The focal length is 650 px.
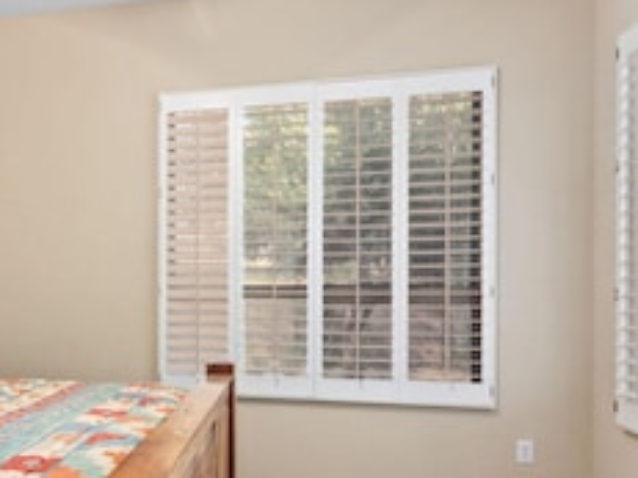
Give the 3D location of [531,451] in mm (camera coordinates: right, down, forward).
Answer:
(981, 1082, 3579)

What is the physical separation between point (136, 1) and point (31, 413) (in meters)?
2.75

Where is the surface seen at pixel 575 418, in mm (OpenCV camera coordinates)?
(1170, 909, 3606)

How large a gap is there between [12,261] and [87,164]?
745mm

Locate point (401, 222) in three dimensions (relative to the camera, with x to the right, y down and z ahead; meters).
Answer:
(0.36, -0.06, 3.64)

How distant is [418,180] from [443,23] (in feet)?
2.63

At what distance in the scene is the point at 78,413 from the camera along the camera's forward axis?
182 cm

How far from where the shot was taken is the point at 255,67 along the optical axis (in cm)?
376

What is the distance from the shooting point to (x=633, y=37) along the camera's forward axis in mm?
3345

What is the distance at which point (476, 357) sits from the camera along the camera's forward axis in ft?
11.9

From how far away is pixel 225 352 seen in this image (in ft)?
11.8

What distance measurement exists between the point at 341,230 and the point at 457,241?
0.56 m

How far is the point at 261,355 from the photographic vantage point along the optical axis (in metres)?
3.60

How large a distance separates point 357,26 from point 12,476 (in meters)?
3.16

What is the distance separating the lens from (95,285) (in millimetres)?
3650

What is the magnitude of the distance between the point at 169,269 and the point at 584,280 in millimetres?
2053

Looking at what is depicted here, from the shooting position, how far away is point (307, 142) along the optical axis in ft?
12.1

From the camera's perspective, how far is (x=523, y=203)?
3.70 metres
